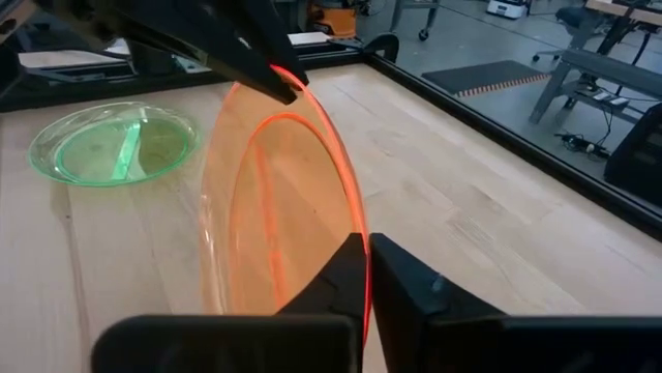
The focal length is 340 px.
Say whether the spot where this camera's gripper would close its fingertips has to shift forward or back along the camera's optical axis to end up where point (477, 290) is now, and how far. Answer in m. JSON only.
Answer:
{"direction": "forward", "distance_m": 0.163}

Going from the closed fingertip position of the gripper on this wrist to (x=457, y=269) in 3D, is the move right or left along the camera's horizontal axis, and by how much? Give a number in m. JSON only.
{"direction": "right", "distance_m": 0.098}

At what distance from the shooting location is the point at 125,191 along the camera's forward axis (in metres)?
0.307

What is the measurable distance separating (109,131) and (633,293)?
546 mm

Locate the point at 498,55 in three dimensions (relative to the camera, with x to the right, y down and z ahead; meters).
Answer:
(1.857, -1.492, 3.686)

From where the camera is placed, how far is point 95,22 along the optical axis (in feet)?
0.375

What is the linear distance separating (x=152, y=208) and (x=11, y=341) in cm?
12.5

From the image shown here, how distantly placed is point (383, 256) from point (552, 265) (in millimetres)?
295

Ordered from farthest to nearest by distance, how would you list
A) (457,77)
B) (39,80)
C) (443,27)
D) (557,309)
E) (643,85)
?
(443,27) → (457,77) → (643,85) → (39,80) → (557,309)

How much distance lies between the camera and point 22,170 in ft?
1.021

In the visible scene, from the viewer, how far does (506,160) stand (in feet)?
1.413

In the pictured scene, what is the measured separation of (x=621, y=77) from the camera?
2.210 metres

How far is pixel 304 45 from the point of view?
23.97 inches

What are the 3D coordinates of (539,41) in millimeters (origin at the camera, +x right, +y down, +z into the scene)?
(2598, -1840, 4122)

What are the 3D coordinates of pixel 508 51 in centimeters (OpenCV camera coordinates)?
(206.9, -161.4, 386.5)

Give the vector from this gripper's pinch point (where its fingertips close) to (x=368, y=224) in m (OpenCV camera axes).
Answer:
(0.025, 0.014, 0.204)

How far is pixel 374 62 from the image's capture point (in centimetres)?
62.1

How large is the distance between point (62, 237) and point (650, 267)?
1.717 feet

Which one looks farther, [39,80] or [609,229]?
[39,80]

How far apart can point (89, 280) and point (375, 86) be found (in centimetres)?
46.8

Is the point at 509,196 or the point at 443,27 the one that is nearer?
the point at 509,196

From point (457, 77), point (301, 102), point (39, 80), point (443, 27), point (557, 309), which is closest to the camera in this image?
point (301, 102)

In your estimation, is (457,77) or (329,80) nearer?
(329,80)

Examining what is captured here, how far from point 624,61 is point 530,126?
80.9 centimetres

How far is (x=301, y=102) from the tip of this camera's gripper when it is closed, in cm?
6.8

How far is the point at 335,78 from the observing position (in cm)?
56.1

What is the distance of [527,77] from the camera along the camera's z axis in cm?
324.5
